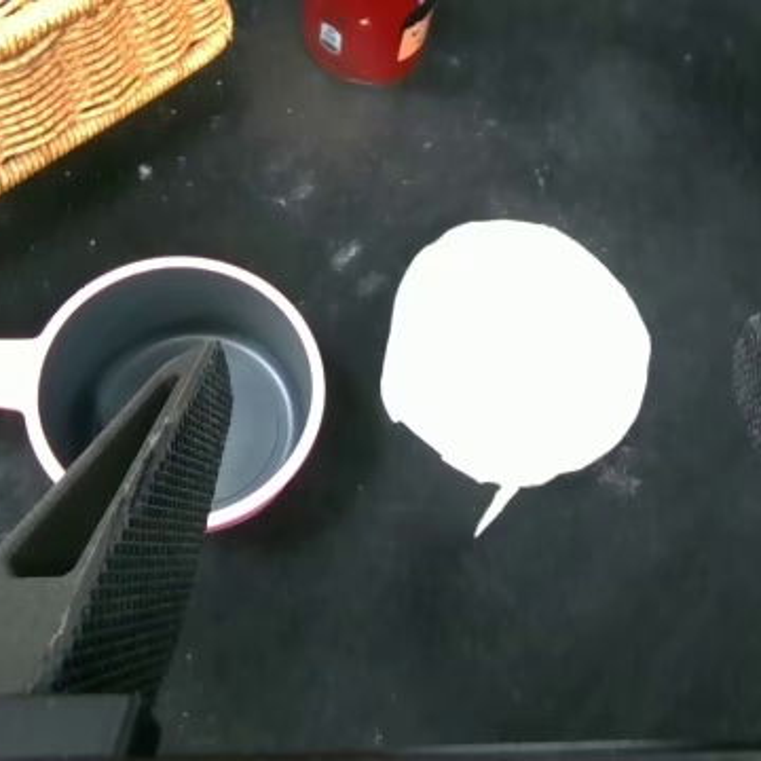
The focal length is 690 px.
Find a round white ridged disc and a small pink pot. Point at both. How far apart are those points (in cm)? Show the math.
Round white ridged disc: pixel (516, 351), depth ≈ 26.0 cm
Small pink pot: pixel (263, 406), depth ≈ 26.4 cm
Gap across the image ≈ 10.0 cm
Depth gap = 26.4 − 26.0 = 0.4 cm
Straight-line distance = √(gap across the image² + depth gap²) = √(10.0² + 0.4²) = 10.0 cm
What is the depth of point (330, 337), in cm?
28.0
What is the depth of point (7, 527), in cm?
23.3
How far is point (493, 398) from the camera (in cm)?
25.1
